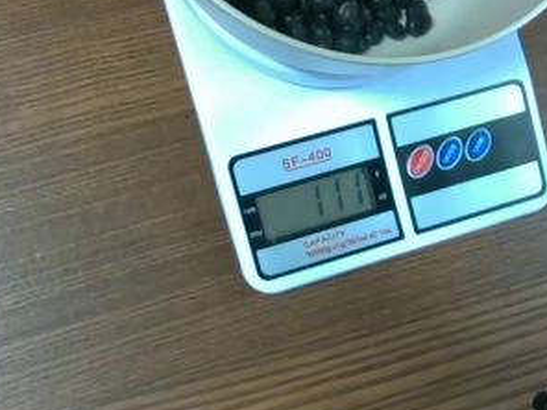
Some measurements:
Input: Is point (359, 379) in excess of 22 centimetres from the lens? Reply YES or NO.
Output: YES
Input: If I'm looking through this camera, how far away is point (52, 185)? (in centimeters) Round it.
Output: 27 centimetres
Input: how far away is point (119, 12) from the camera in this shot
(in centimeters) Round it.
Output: 28 centimetres
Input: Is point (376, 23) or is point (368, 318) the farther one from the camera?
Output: Point (368, 318)
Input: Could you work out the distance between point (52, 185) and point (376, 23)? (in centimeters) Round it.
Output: 16 centimetres
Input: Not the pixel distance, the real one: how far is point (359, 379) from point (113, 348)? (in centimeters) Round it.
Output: 11 centimetres
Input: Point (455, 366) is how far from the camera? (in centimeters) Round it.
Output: 29 centimetres
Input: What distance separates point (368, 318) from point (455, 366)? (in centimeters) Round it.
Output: 5 centimetres
